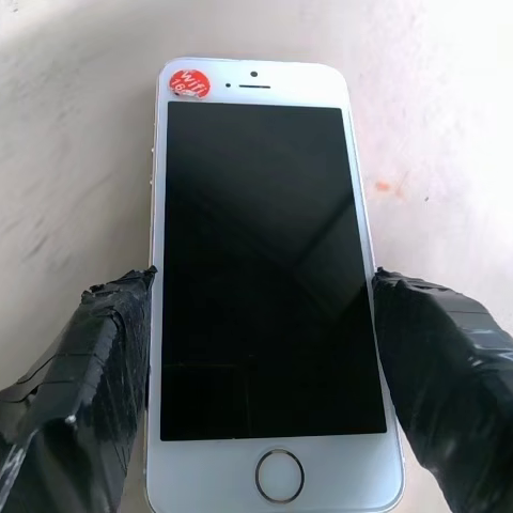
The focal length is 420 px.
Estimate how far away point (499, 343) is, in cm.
6.3
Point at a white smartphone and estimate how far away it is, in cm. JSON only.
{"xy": [271, 417], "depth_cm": 8.7}
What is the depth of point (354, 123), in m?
0.130
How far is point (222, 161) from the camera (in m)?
0.110
